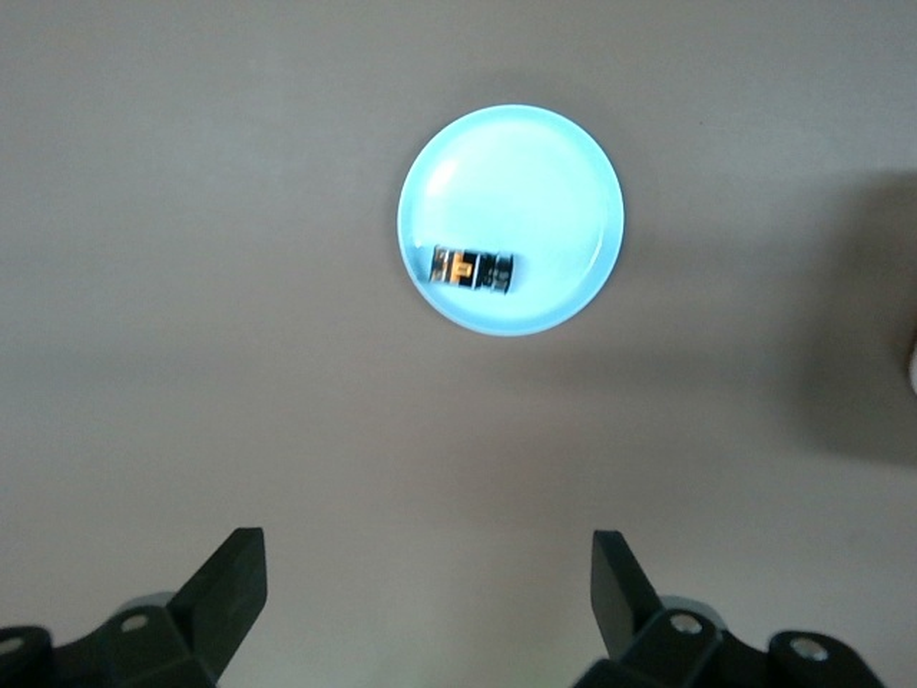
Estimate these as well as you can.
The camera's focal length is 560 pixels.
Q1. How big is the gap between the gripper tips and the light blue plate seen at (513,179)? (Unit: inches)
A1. I'd put it at 14.3 inches.

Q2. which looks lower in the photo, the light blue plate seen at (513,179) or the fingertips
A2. In the photo, the fingertips appear lower than the light blue plate seen at (513,179).

